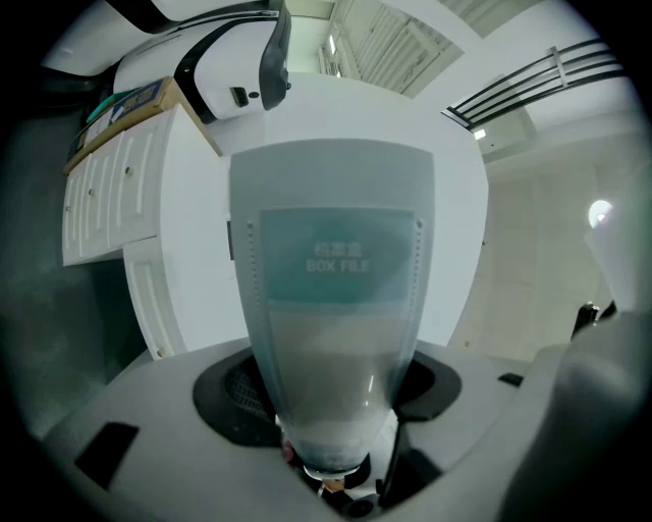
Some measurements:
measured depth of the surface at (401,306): 6.0 cm.
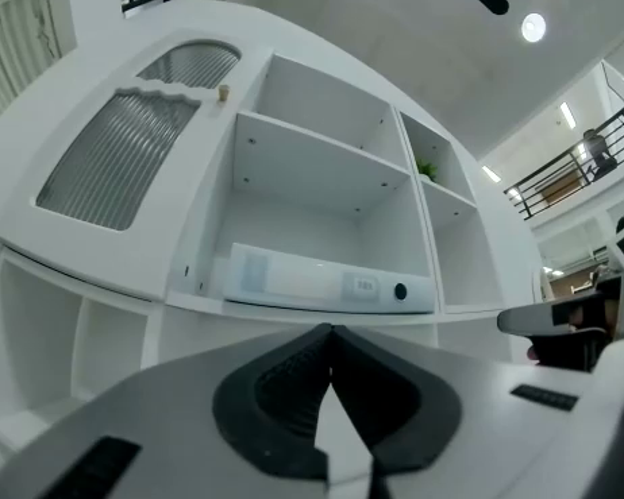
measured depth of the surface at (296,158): 41.1 cm.
